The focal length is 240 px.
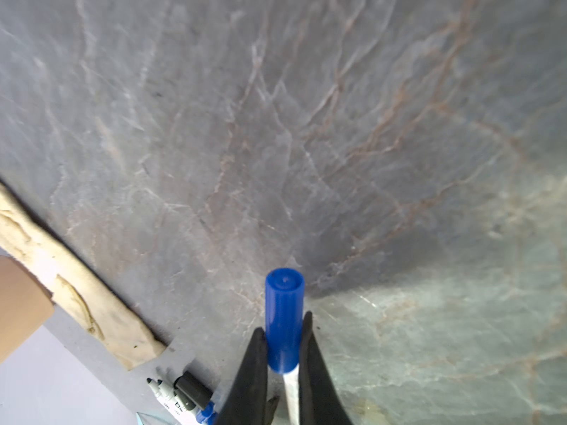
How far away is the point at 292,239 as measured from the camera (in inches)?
3.75

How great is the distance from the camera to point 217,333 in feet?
0.55

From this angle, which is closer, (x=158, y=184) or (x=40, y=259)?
(x=158, y=184)

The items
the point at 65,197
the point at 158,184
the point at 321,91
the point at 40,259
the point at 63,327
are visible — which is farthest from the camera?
the point at 63,327

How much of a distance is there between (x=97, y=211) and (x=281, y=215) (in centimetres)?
13.8

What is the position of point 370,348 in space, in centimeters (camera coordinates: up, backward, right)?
(-5.6, -10.7, 3.8)

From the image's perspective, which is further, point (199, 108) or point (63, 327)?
point (63, 327)

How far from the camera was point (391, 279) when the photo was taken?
0.09 m

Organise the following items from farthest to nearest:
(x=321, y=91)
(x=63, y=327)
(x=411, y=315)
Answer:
(x=63, y=327), (x=411, y=315), (x=321, y=91)

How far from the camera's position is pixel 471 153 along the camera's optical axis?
0.06 m

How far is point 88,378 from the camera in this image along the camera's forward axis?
0.61m

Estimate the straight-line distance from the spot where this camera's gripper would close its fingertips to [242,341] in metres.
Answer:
0.07

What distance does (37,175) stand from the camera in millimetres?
171

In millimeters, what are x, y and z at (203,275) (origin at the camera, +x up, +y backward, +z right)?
(-34, -138, -46)

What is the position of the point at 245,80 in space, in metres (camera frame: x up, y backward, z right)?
(0.038, -0.072, -0.012)

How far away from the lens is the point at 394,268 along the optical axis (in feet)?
0.27

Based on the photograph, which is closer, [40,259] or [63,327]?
[40,259]

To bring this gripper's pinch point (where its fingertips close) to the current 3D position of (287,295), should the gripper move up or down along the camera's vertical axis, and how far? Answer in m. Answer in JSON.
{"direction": "up", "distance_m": 0.023}

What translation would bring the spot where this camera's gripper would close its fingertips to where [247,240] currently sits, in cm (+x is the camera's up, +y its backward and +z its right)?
(3.6, -1.1, -1.4)

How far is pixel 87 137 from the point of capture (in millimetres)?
122

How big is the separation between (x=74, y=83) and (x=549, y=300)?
0.19 metres

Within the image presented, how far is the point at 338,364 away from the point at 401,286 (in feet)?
0.20

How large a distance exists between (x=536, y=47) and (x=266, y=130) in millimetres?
63

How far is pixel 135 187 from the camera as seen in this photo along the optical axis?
0.12 meters

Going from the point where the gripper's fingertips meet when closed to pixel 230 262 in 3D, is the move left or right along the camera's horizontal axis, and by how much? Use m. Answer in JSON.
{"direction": "left", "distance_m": 0.025}

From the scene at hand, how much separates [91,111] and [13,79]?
6.2cm
